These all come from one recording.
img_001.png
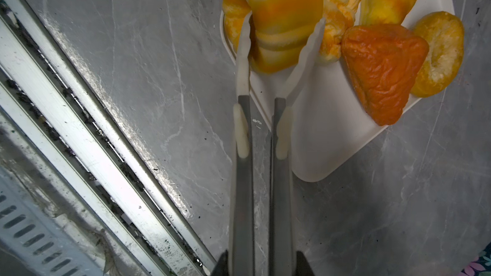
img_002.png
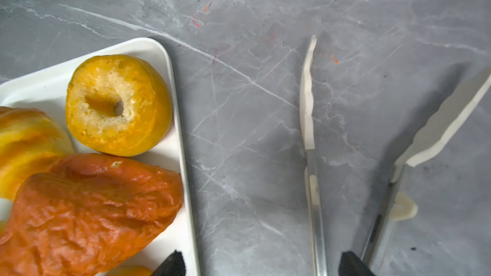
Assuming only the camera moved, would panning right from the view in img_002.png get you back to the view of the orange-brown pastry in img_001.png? no
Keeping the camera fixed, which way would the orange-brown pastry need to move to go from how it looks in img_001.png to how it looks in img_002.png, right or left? left
